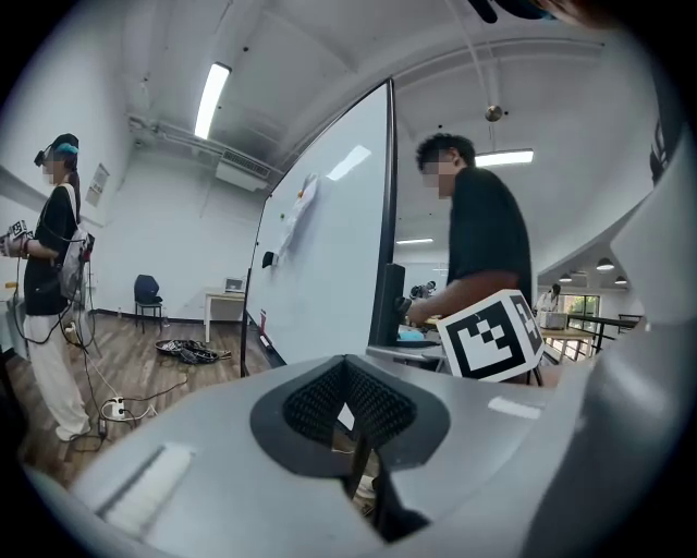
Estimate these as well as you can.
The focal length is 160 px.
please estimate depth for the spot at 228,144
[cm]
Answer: 215
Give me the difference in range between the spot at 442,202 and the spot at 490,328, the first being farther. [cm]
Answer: 368
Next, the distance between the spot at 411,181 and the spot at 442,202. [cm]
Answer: 123
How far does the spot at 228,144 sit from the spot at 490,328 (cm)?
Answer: 396
